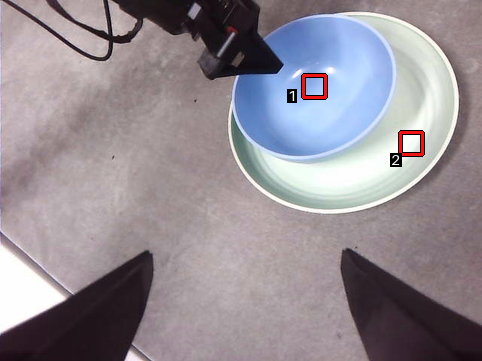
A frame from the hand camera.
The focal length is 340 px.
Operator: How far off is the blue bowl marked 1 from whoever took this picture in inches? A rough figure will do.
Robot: roughly 14 in
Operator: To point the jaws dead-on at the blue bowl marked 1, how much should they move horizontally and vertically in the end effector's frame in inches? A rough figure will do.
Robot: 3 in to the right, 1 in up
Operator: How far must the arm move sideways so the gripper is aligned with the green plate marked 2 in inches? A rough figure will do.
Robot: 6 in to the right
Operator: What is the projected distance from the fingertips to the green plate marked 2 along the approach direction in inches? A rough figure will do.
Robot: roughly 7 in
